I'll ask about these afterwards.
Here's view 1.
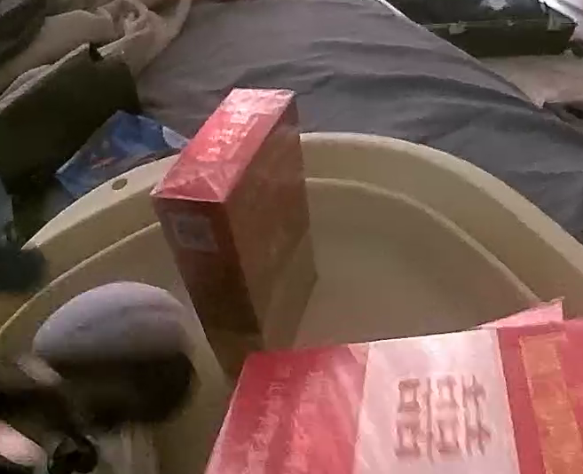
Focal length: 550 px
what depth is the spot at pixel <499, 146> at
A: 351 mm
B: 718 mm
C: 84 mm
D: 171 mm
A: 351 mm
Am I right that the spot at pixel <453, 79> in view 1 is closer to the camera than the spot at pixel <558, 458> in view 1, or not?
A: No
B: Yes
A: No
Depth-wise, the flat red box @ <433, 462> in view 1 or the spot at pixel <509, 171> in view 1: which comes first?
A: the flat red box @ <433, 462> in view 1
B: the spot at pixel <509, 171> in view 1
A: the flat red box @ <433, 462> in view 1
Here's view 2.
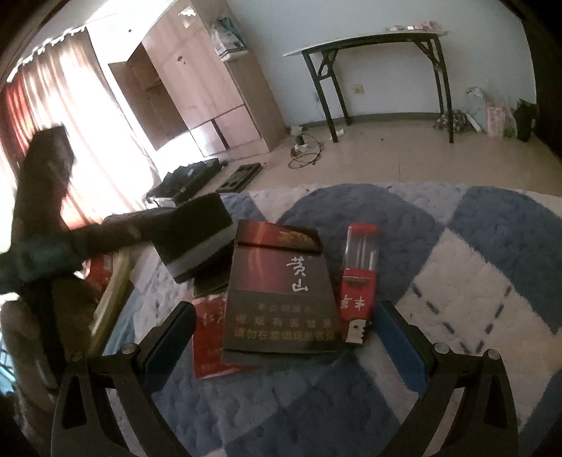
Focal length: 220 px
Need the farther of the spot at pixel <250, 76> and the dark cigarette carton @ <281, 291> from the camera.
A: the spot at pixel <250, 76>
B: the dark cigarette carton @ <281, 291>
A: the spot at pixel <250, 76>
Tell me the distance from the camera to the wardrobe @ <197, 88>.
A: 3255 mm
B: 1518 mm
B: 1518 mm
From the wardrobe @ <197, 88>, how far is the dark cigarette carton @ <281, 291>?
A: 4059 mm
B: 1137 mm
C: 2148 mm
C: 2148 mm
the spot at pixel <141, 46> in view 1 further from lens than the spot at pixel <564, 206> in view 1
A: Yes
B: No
A: Yes
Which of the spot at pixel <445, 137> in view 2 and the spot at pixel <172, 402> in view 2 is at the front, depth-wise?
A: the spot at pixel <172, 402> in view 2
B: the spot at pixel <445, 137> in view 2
A: the spot at pixel <172, 402> in view 2
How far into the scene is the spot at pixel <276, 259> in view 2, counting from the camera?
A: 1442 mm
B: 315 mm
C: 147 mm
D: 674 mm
C: 147 mm
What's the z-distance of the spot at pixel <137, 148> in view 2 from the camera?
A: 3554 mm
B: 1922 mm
B: 1922 mm
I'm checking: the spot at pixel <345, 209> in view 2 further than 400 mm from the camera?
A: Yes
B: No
B: No
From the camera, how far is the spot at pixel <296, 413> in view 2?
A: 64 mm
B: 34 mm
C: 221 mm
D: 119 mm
D: 119 mm
